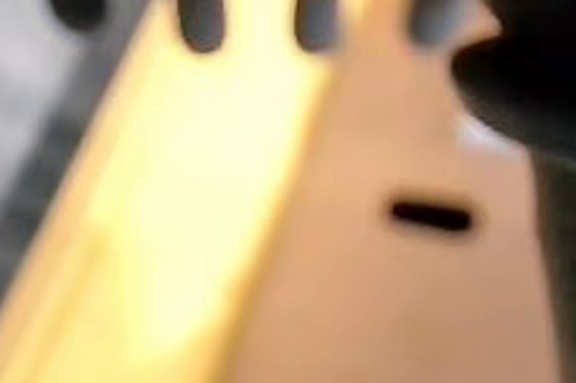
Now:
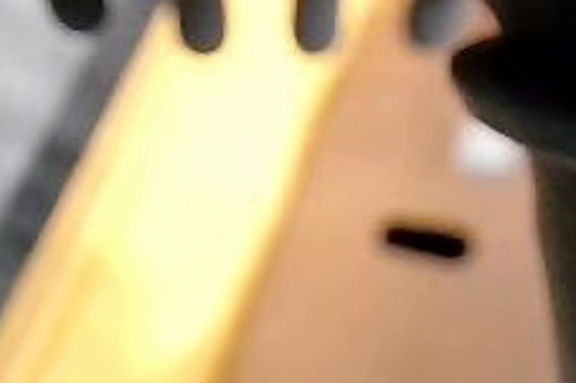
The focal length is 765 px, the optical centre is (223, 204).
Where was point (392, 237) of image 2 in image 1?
[398, 211]
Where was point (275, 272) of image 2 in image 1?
[281, 248]
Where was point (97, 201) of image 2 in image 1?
[104, 178]
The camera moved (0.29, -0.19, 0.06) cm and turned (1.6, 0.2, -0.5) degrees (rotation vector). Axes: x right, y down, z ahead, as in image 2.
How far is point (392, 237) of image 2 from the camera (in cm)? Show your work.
Match in image 1: (398, 211)
Lens distortion: small
Without the rotation = (398, 211) rotated by (-1.6, -0.2, 0.5) degrees = (395, 234)
Disparity in x = 395 - 392 = 3 px, too small to triangulate
Depth ≈ 52.5 cm
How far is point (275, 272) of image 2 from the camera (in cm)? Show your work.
Match in image 1: (281, 248)
Lens distortion: small
Without the rotation = (281, 248) rotated by (-1.6, -0.2, 0.5) degrees = (278, 270)
Disparity in x = 278 - 275 = 3 px, too small to triangulate
Depth ≈ 57.4 cm
